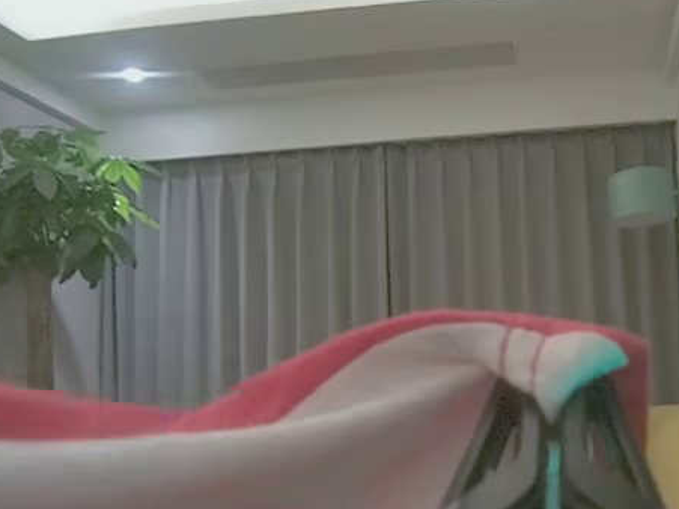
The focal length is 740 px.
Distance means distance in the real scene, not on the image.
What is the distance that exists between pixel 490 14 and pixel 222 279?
6.361 feet

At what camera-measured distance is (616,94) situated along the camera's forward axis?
372.3 centimetres

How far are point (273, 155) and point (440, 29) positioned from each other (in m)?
1.19

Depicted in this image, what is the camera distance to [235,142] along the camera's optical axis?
4.29 m

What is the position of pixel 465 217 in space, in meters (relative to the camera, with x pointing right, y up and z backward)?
(0.645, 0.197, -3.857)

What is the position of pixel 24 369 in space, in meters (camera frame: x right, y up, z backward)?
(-1.366, -0.529, -3.759)

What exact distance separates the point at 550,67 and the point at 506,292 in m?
1.21

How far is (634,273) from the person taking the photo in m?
3.54

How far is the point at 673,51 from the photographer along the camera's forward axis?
3371 mm

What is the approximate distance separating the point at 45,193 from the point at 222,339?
1147 millimetres

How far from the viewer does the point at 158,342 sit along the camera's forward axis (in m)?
4.24

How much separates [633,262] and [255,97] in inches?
86.46

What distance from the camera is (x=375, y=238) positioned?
13.061 feet

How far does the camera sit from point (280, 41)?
3722mm

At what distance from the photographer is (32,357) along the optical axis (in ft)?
12.09

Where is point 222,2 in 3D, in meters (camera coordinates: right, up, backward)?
(-0.460, 1.048, -3.432)

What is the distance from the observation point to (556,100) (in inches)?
150.01
